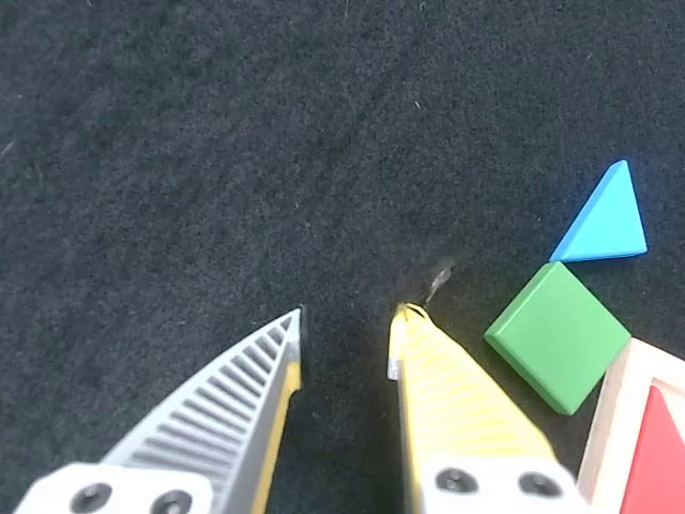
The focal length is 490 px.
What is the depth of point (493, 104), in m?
0.17
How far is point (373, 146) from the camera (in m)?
0.16
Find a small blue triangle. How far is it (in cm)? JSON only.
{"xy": [607, 230], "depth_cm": 16.2}
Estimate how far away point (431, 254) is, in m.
0.16
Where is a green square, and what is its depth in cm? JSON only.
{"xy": [554, 334], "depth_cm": 15.1}
